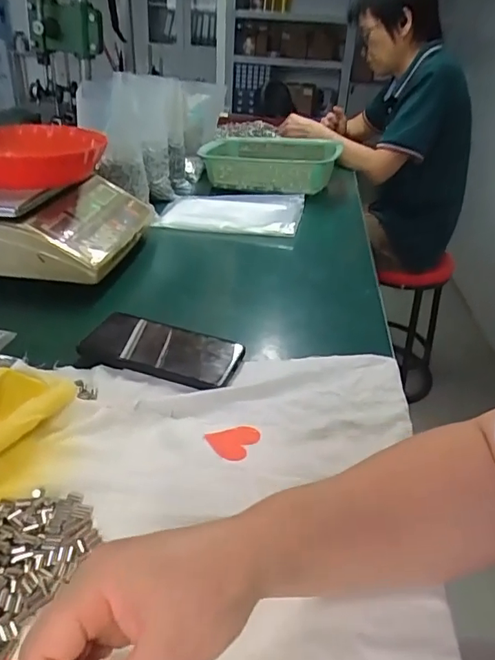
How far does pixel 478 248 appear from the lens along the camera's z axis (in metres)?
1.585

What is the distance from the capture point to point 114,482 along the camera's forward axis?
39.2 cm

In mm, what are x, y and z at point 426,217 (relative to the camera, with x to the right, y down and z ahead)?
(499, -314, 1419)

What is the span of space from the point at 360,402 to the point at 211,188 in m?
0.773

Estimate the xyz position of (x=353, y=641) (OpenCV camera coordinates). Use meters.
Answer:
(0.061, 0.180, 0.294)

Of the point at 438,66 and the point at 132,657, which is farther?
the point at 438,66

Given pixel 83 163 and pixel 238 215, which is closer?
pixel 83 163

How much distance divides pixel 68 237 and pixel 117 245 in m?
0.078

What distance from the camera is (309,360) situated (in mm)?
538

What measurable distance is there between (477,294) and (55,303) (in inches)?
56.56

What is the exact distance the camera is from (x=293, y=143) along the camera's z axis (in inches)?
45.57

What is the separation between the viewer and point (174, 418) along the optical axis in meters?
0.455

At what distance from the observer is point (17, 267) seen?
0.644m

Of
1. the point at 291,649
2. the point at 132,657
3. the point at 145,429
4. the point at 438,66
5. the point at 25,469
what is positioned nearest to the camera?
the point at 132,657

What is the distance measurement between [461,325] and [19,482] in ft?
5.347

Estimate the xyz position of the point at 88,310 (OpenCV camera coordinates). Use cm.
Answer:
(-22.5, -2.8, 72.0)

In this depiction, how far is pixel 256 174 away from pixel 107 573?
947 millimetres

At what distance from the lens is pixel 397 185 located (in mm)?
1286

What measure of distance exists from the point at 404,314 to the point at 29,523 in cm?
149.3

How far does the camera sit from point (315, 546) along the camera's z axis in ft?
0.837

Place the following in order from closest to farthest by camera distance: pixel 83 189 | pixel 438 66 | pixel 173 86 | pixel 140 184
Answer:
pixel 83 189 < pixel 140 184 < pixel 173 86 < pixel 438 66

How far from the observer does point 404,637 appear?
297mm

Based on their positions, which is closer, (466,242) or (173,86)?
(173,86)
